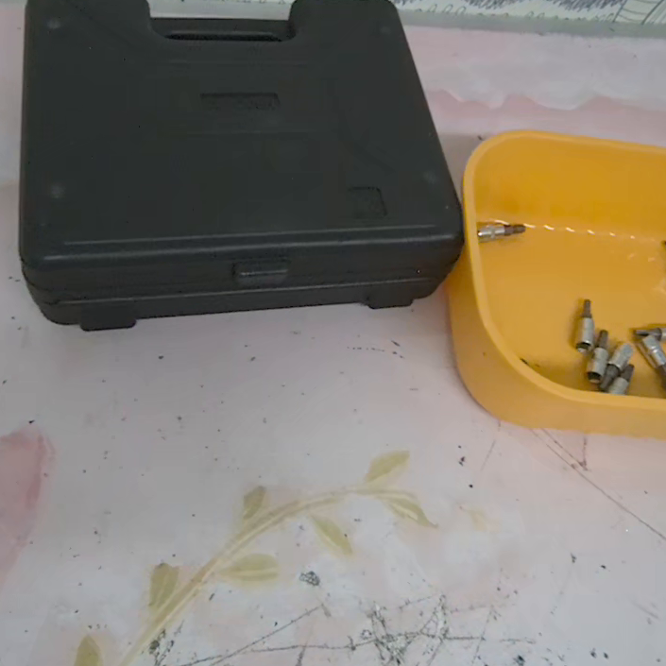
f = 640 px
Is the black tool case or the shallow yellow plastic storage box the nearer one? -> black tool case
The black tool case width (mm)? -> 221
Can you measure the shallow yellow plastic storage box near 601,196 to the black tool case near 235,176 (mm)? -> 239
